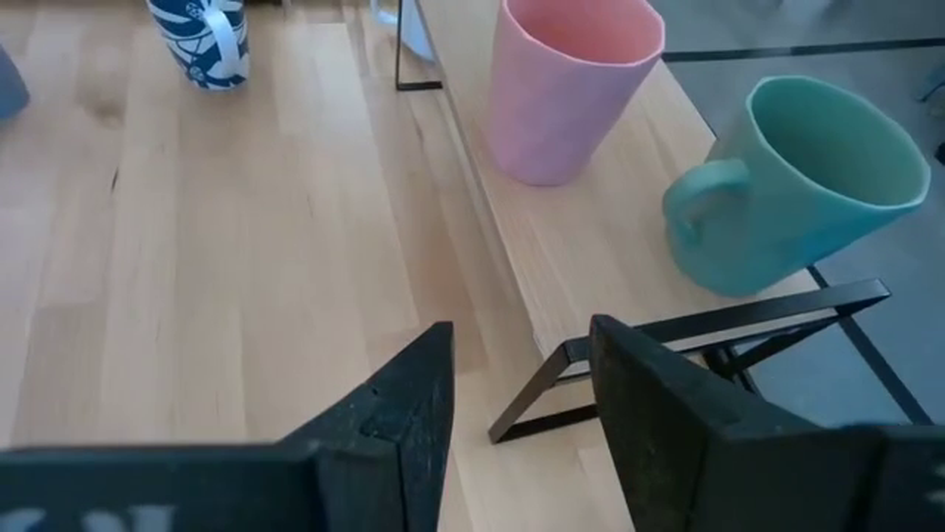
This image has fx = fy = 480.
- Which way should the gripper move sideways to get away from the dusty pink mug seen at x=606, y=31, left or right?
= left
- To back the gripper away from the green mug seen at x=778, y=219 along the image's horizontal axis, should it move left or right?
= left
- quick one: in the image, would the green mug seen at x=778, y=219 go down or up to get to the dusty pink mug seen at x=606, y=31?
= up
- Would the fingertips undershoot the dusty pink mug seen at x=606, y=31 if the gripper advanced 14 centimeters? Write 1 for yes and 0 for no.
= 1
